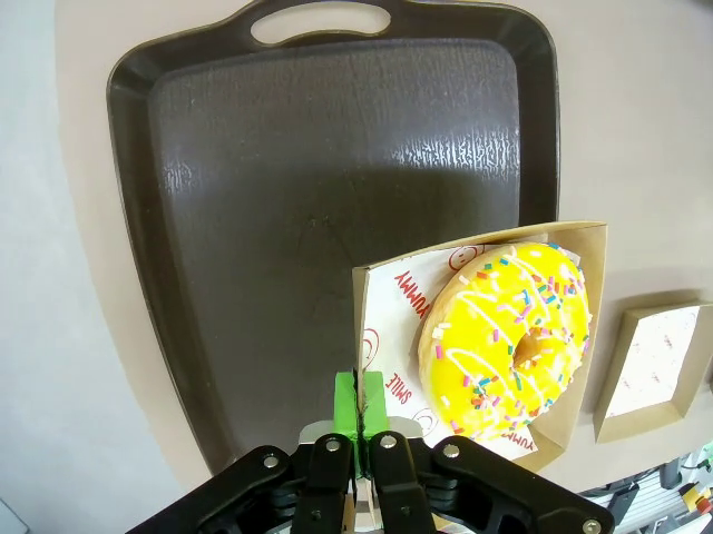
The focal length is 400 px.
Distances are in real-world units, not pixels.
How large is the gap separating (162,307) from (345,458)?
23.3cm

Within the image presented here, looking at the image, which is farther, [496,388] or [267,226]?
[267,226]

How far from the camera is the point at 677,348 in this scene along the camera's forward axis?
31.4 cm

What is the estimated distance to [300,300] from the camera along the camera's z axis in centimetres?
29.0

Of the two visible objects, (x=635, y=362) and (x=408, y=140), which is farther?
(x=635, y=362)

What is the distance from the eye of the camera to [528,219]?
0.259 meters

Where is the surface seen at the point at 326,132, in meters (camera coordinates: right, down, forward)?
(-0.018, -0.089, 0.246)

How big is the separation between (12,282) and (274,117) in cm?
174.5

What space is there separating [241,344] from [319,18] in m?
0.242

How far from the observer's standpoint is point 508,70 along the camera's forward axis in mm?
228

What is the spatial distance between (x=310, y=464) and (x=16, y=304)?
190.7 centimetres

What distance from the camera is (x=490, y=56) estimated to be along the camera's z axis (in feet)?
0.739

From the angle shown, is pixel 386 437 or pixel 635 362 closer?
pixel 386 437

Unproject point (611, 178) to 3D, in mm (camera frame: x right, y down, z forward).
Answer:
(192, -71, 255)

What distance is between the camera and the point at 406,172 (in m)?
0.255

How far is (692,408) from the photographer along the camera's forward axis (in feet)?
1.143

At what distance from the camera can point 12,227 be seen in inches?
46.33

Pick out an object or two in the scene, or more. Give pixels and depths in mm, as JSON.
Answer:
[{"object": "donut", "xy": [508, 333], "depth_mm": 150}, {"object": "box", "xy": [391, 302], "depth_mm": 146}]
